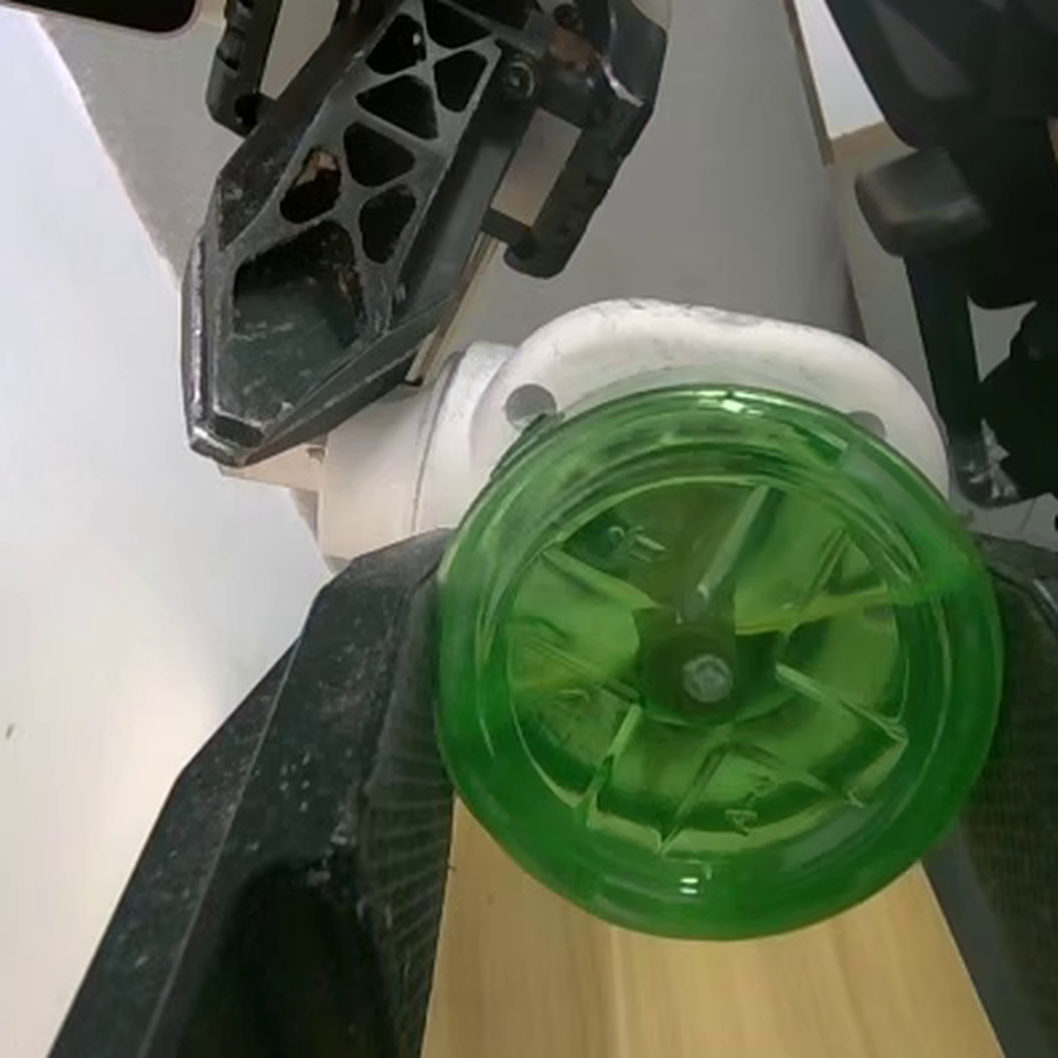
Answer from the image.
(1) Is the width of the round translucent green bottle at 723,654 above 1 inch?
Solution: Yep
(2) Depth of the round translucent green bottle at 723,654 from the viewer? Round it. Tell me briefly.
Solution: 3 inches or so.
